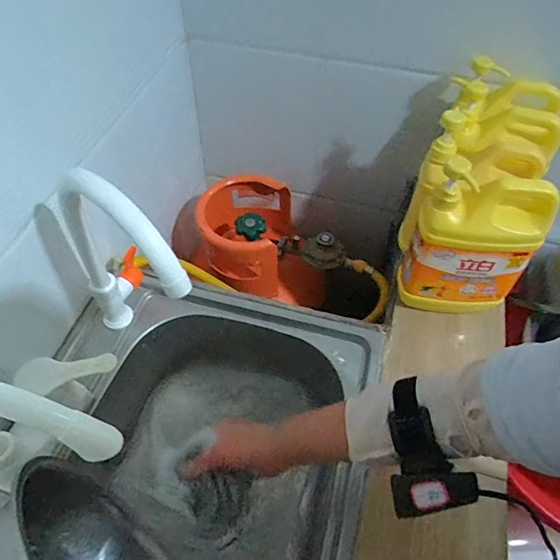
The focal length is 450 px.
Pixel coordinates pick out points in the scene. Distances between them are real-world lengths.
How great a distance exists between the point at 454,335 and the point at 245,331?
32.1 centimetres

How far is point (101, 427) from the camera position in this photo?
336mm

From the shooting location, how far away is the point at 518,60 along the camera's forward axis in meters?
0.734

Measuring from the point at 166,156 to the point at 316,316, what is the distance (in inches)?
19.60

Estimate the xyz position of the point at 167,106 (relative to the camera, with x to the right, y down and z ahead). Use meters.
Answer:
(-0.212, -0.327, 0.842)

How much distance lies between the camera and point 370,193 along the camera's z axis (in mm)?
923

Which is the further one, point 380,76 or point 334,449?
point 380,76

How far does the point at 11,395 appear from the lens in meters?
0.314

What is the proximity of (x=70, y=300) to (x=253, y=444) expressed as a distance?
13.11 inches

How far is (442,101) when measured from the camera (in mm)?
735

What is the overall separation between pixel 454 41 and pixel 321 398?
593 millimetres

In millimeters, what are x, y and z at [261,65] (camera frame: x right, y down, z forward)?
(-31, -368, 768)

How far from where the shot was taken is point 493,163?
574mm

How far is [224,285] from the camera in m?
0.765

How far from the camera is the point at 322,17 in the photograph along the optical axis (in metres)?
0.695

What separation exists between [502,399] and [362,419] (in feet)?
0.409

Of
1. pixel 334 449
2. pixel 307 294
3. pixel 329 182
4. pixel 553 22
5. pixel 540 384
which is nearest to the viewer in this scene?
pixel 540 384

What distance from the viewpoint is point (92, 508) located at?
52.0cm

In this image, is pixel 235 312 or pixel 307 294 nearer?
pixel 235 312

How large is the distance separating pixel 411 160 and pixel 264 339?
428 mm

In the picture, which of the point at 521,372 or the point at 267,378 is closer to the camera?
the point at 521,372

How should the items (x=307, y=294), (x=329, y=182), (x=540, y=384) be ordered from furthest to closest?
(x=329, y=182) > (x=307, y=294) > (x=540, y=384)

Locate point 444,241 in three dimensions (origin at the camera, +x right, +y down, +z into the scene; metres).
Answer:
(0.199, -0.046, 0.542)
